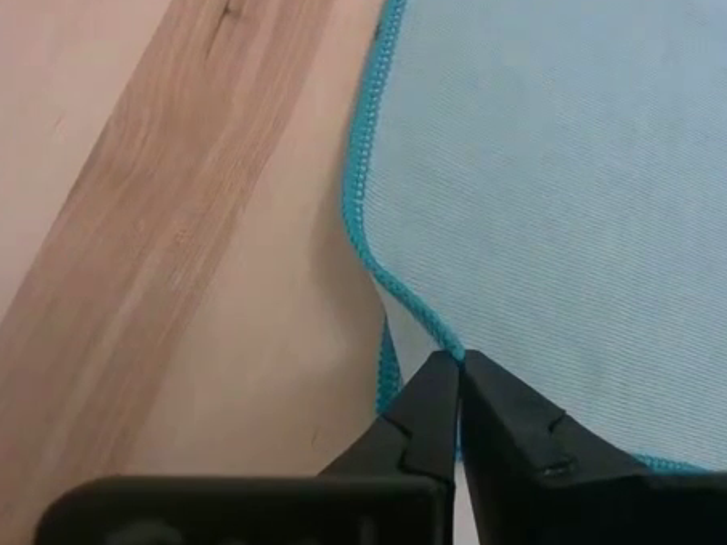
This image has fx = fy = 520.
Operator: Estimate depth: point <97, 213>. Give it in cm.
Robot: It's roughly 12.7 cm from the lens.
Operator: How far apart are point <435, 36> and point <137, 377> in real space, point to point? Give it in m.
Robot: About 0.127 m.
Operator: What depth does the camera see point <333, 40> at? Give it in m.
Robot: Approximately 0.151 m.
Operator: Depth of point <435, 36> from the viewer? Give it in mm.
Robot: Maybe 159 mm.
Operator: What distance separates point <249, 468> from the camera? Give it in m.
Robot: It's about 0.123 m away.
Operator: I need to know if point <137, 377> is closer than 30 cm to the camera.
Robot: yes
